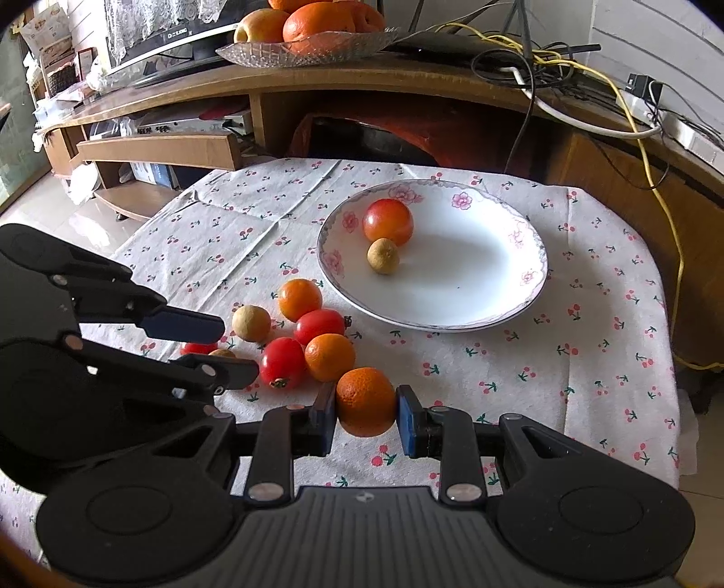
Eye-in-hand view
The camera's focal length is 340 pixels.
<question>Estimate depth: the spot at (637, 194).</question>
<answer>Around 27.0 cm</answer>
<question>Estimate depth: the cherry-print cloth at (498, 376).</question>
<answer>Around 21.4 cm</answer>
<question>Estimate depth: the spot at (339, 329).</question>
<answer>Around 22.3 cm</answer>
